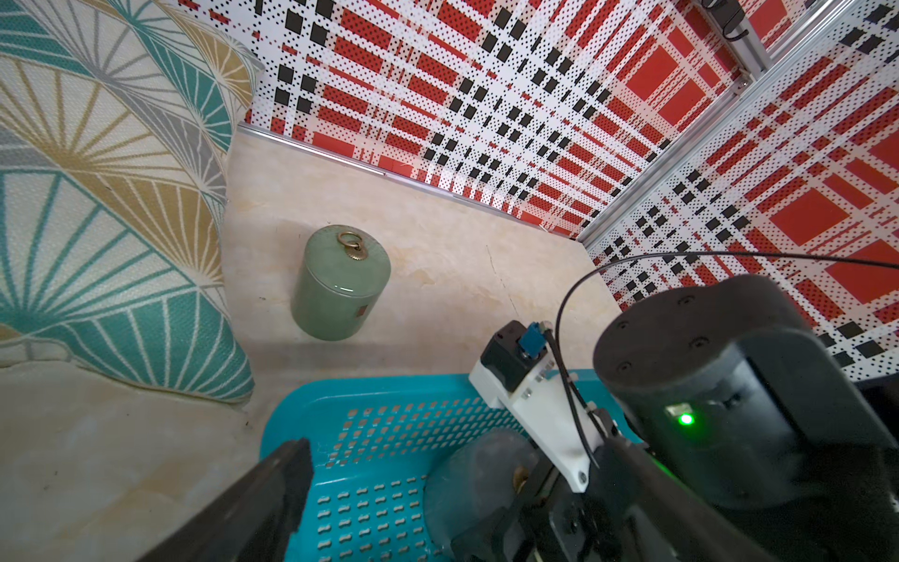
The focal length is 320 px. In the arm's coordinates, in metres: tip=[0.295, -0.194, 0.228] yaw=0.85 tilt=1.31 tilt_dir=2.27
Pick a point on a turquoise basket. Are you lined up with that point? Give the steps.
Turquoise basket: at (382, 428)
Where the gripper would land if it went straight down: (300, 554)
Error right in the image ≈ 0.026 m
Error up in the image ≈ 0.067 m
Image right, in the arm's axes = (cos(yaw), sin(yaw)) = (cos(0.85), sin(0.85)) = (0.660, 0.751)
Image up, in the arm's axes = (-sin(yaw), cos(yaw)) = (-0.751, 0.660)
Move = error right × image right + error up × image up = 0.026 × (0.660, 0.751) + 0.067 × (-0.751, 0.660) = (-0.033, 0.064) m
Goal = tip + move = (0.295, -0.194) + (-0.033, 0.064) = (0.262, -0.130) m
Length of the move = √((-0.033)² + 0.064²) = 0.072 m
Lined up (within 0.02 m)? 0.072 ≥ 0.02, so no
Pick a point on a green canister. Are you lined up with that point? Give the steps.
Green canister: at (344, 270)
Where the gripper would land if it went straight down: (300, 554)
Error right in the image ≈ -0.039 m (as if seen from straight overhead; perspective puts the point's pixel right of the landing spot)
Error up in the image ≈ 0.176 m
Image right, in the arm's axes = (cos(yaw), sin(yaw)) = (cos(0.85), sin(0.85)) = (0.660, 0.751)
Image up, in the arm's axes = (-sin(yaw), cos(yaw)) = (-0.751, 0.660)
Move = error right × image right + error up × image up = -0.039 × (0.660, 0.751) + 0.176 × (-0.751, 0.660) = (-0.158, 0.087) m
Goal = tip + move = (0.295, -0.194) + (-0.158, 0.087) = (0.137, -0.107) m
Length of the move = √((-0.158)² + 0.087²) = 0.180 m
Lined up (within 0.02 m)? 0.180 ≥ 0.02, so no
